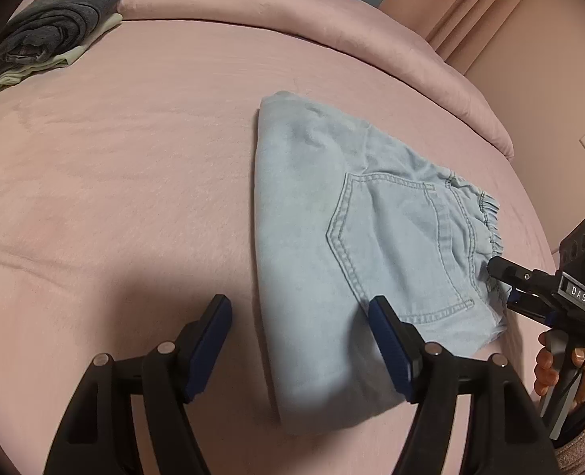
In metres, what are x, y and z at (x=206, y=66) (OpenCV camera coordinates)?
(-0.096, -0.187, 0.208)

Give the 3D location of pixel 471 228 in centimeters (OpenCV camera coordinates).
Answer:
(14.9, -0.8, 16.5)

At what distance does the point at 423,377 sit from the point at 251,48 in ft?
1.25

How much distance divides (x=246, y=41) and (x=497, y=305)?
444 mm

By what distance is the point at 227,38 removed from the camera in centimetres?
26.0

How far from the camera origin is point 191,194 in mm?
134

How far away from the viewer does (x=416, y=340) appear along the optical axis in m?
0.07

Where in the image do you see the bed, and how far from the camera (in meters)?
[123,176], 0.122 meters

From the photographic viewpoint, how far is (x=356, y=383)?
0.10 meters

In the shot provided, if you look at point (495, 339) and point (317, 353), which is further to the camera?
point (495, 339)

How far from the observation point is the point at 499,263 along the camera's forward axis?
5.84 inches

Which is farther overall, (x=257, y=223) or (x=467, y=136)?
(x=467, y=136)

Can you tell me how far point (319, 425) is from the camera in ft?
0.27

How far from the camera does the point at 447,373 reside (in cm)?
5.4

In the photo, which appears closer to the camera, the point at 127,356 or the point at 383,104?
the point at 127,356

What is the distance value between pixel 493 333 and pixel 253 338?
0.20 metres

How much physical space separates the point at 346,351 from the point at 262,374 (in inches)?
1.61

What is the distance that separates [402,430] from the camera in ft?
0.34
